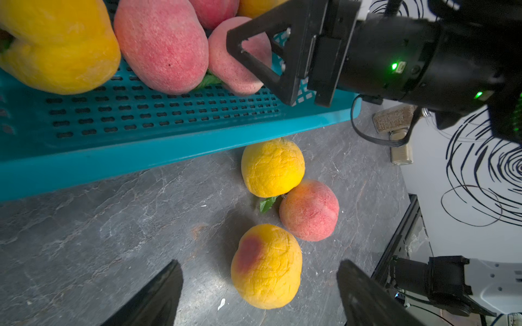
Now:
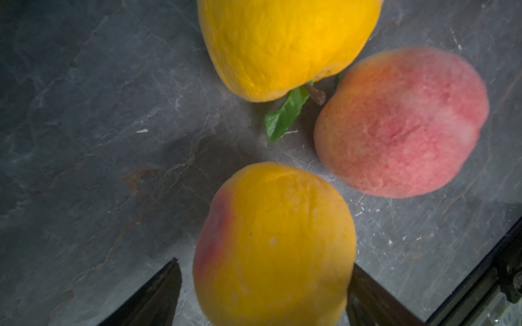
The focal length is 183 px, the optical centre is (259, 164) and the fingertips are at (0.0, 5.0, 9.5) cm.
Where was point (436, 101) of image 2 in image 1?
[322, 204]
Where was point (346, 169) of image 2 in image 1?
[295, 227]
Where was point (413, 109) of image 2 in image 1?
[316, 206]
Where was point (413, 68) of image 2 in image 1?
[315, 191]
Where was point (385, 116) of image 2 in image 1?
[308, 207]
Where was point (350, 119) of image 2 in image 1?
[296, 206]
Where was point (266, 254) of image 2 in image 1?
[277, 257]
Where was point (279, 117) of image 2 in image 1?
[266, 202]
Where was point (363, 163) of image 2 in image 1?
[301, 225]
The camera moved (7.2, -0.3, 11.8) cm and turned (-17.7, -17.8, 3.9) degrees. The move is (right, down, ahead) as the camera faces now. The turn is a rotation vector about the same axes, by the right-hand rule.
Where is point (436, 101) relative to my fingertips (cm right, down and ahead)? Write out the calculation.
Match in image 1: (322, 204)
Lens distortion: small, but non-square pixels can throw off triangulation
Depth by eye: about 7.6 cm
Right of the camera = (x - centre x) * depth / focal length = (436 - 259) * 7.6 / 183 = 7.4 cm
Down from the camera = (y - centre y) * depth / focal length = (101 - 164) * 7.6 / 183 = -2.6 cm
From the fingertips = (right, down, depth) - fingertips = (7.4, -2.6, 7.6) - (0.0, 5.0, 9.5) = (7.4, -7.6, -1.9) cm
Is that point where the fingertips would close? no
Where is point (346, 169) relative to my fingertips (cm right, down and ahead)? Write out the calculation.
Match in image 1: (295, 227)
Lens distortion: small, but non-square pixels can throw off triangulation
Depth by eye: about 9.9 cm
Right of the camera = (x - centre x) * depth / focal length = (346 - 259) * 9.9 / 183 = 4.7 cm
Down from the camera = (y - centre y) * depth / focal length = (169 - 164) * 9.9 / 183 = 0.3 cm
From the fingertips = (right, down, depth) - fingertips = (4.7, 0.3, 9.9) - (0.0, 5.0, 9.5) = (4.7, -4.7, 0.4) cm
Is that point where the fingertips would close? no
